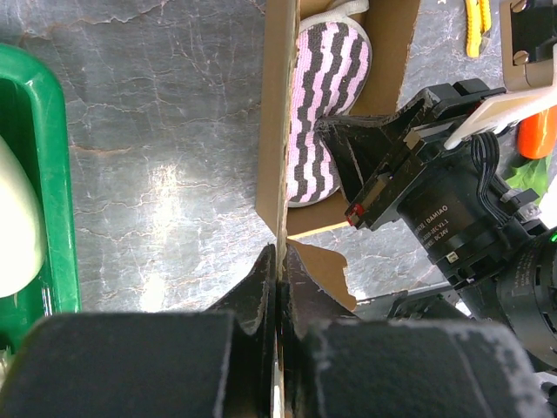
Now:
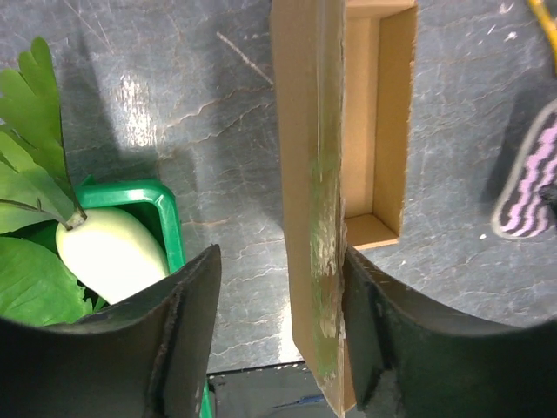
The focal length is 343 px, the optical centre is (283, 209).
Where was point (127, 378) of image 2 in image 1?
on the gripper
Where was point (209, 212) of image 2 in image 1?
[101, 136]
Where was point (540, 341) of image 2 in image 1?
on the gripper
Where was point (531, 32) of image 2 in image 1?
[456, 2]
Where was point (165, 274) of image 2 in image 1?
[35, 213]
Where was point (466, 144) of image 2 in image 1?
hidden
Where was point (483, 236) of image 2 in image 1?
hidden
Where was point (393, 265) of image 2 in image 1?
hidden
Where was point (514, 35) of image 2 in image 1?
[445, 0]
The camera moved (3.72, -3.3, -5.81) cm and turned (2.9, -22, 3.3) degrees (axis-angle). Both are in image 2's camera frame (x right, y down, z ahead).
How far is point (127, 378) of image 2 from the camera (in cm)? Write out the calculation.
In image 1: it moves with the camera, so can't triangulate
Estimated depth ≈ 6.0 cm
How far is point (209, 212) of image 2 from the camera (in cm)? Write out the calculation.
In image 1: (101, 136)
Lens distortion: small
With the camera's turn undone = (101, 136) rotated by (-2.9, 22, -3.3) degrees = (245, 167)
Parallax in y = 167 - 212 = -45 px
Pixels from centre = 167 - 209 = -42 px
Depth = (focal length × move down - pixels from centre × move ahead) / parallax = (343 × (-3.3) - (-42) × (-5.81)) / (-45) = (-1131.9 - 244.02) / (-45) = -1375.92 / (-45) = 30.6 cm
